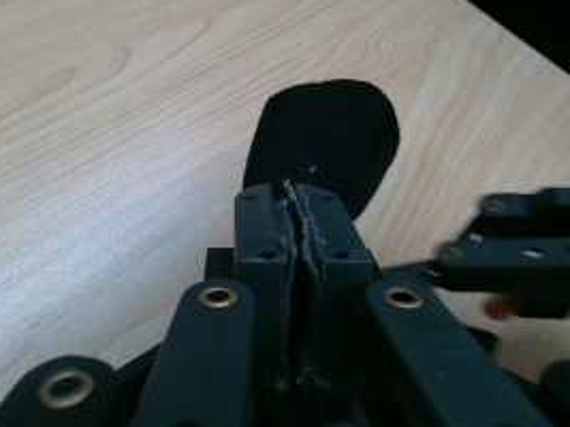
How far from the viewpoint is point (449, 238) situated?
0.24 metres

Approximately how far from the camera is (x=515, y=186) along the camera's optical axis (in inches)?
11.51

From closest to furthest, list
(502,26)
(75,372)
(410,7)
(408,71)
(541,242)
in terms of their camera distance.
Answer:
(75,372)
(541,242)
(408,71)
(410,7)
(502,26)

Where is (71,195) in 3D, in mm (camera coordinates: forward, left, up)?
(168, 81, 7)

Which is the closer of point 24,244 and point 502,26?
point 24,244

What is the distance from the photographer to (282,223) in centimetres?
9.8

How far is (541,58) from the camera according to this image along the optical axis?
1.397 ft

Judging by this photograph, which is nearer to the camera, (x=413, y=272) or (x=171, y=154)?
(x=413, y=272)

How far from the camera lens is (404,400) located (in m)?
0.06

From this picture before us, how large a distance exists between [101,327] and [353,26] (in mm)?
271

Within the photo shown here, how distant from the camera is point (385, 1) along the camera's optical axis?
0.37 m

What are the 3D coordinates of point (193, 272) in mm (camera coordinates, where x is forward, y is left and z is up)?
(172, 35, -22)

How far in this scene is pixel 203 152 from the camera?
0.680 feet

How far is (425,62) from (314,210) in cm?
28.1

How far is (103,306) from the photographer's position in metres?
0.15

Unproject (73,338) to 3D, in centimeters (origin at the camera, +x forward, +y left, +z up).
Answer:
(14.2, 6.7, -4.0)

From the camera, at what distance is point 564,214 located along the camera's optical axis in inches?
5.59

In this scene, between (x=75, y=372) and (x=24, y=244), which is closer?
(x=75, y=372)

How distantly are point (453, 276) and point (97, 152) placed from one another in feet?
0.46

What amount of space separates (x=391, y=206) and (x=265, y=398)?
0.553 ft

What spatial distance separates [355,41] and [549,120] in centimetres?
16.2

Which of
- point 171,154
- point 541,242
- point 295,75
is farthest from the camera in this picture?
point 295,75

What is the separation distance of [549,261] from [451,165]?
0.16 m
